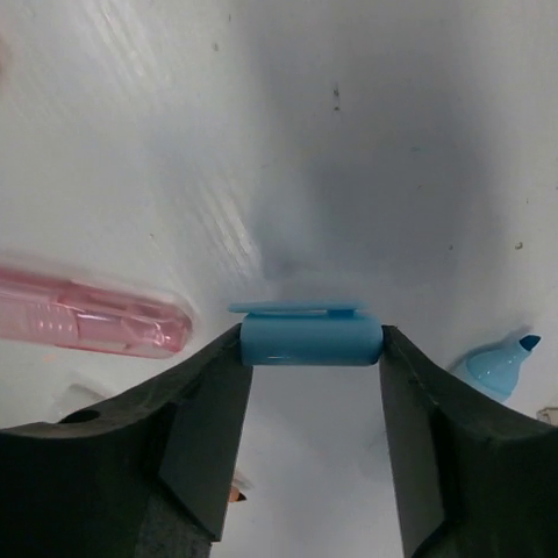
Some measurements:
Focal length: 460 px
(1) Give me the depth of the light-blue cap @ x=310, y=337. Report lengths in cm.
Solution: The distance from the camera to the light-blue cap @ x=310, y=337 is 13.4 centimeters.
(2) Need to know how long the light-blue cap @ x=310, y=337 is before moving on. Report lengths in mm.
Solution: The physical length of the light-blue cap @ x=310, y=337 comes to roughly 42 millimeters.
